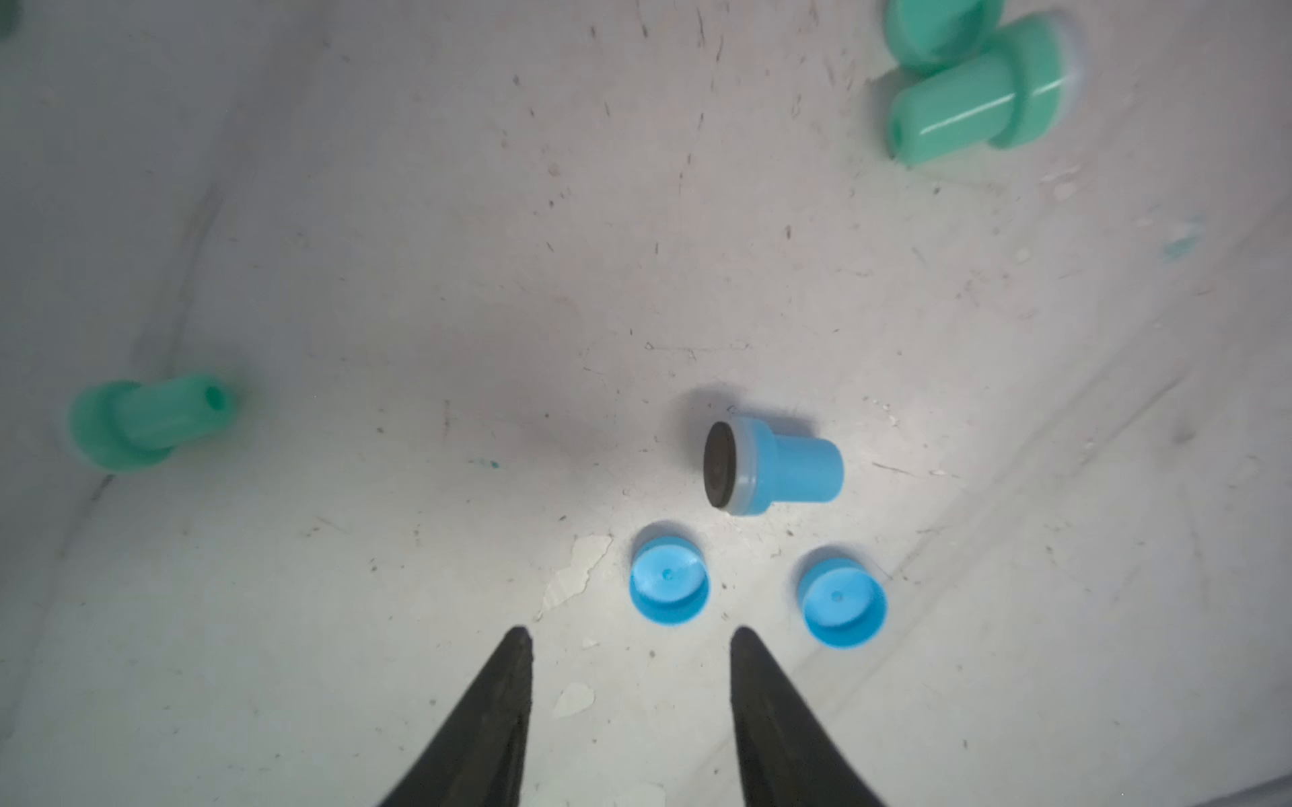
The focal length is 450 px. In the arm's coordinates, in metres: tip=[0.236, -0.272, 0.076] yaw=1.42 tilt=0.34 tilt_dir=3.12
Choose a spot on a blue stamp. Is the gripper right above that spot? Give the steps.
Blue stamp: at (775, 467)
Spot straight below the gripper: (644, 541)
Error right in the picture ≈ 0.037 m
Error up in the picture ≈ 0.028 m
Picture right, in the arm's axes = (cos(yaw), sin(yaw)) = (cos(1.42), sin(1.42)) = (0.150, 0.989)
Picture up, in the arm's axes = (-sin(yaw), cos(yaw)) = (-0.989, 0.150)
Move = error right × picture right + error up × picture up = 0.037 × (0.150, 0.989) + 0.028 × (-0.989, 0.150) = (-0.022, 0.041) m
Goal = tip + move = (0.236, -0.272) + (-0.022, 0.041) = (0.214, -0.231) m
Distance to move = √((-0.022)² + 0.041²) = 0.047 m
Lined up (within 0.02 m)? 0.047 ≥ 0.02, so no
